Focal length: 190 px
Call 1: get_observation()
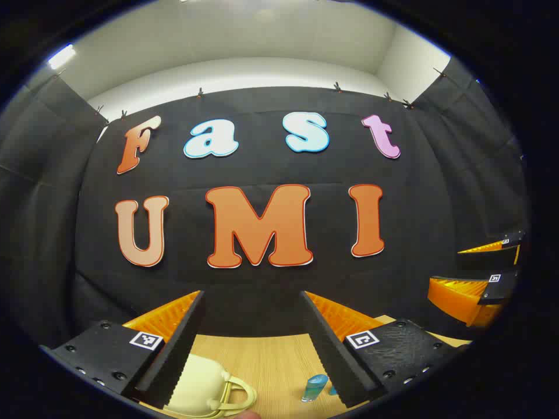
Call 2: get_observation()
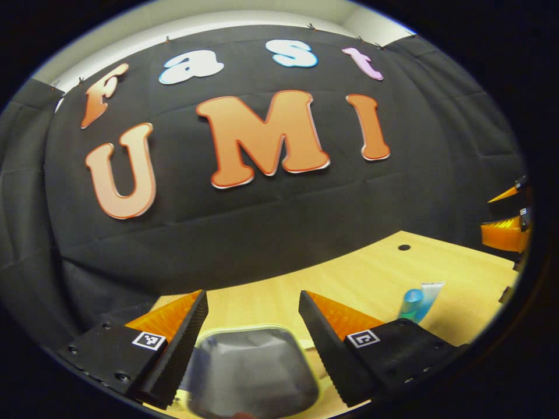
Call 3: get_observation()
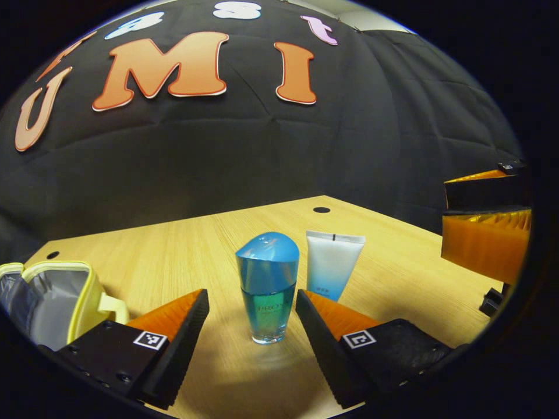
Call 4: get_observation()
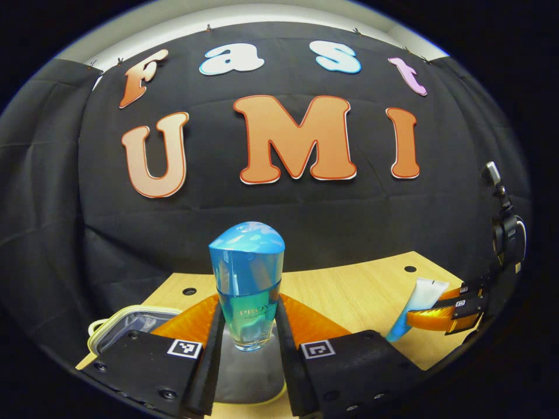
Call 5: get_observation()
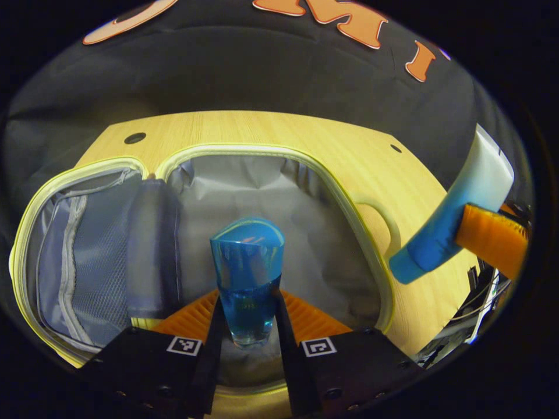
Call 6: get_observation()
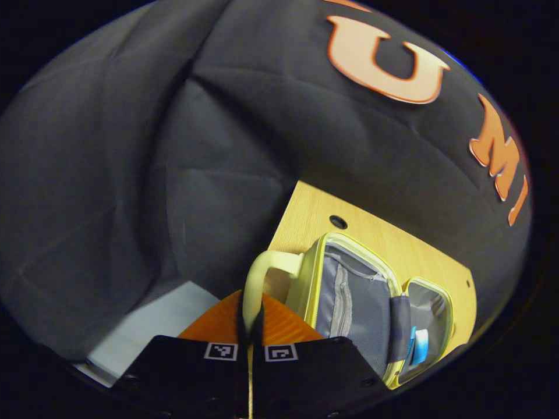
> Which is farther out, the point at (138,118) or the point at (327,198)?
the point at (327,198)
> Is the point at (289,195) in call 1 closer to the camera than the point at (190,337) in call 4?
no
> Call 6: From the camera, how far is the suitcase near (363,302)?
around 0.231 metres
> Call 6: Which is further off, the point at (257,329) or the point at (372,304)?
the point at (372,304)
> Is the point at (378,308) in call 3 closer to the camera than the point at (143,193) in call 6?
yes
